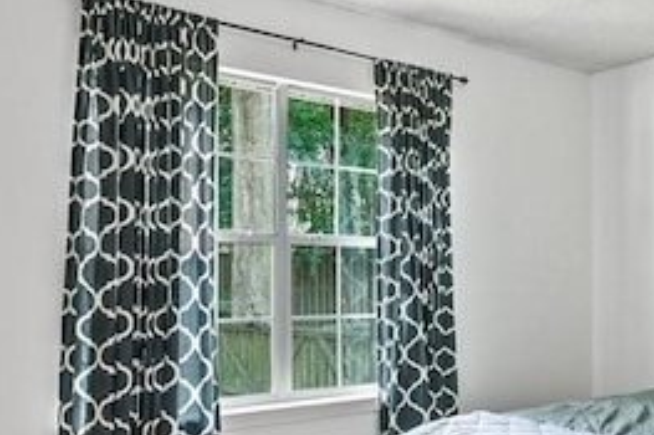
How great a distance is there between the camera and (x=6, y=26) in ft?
10.2

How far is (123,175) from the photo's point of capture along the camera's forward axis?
3.22m

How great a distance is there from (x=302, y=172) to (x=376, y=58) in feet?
2.26

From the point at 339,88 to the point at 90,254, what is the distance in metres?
1.43

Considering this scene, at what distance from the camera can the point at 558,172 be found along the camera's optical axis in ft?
15.4

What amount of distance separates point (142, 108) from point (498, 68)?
2.09 m

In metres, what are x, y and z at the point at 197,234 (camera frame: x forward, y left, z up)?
(3.41, 0.51, -0.07)

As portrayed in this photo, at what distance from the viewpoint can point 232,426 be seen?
3.52m

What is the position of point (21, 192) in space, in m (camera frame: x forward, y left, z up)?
(3.10, 1.08, 0.09)

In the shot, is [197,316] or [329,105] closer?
[197,316]

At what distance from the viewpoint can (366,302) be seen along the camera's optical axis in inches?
159

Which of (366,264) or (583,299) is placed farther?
(583,299)

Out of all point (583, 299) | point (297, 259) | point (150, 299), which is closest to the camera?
point (150, 299)

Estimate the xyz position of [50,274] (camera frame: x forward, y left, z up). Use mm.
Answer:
(3140, 998, -213)

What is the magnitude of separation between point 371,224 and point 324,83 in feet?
2.40

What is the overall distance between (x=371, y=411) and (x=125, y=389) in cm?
127

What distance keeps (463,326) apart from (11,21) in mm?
2526

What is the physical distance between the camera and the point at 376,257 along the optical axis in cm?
401

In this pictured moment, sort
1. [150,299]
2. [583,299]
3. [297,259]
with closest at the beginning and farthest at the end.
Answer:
[150,299], [297,259], [583,299]

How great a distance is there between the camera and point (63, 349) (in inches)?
123

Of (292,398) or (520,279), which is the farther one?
(520,279)

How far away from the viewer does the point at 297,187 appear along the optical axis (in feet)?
12.7

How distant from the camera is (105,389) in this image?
312 cm
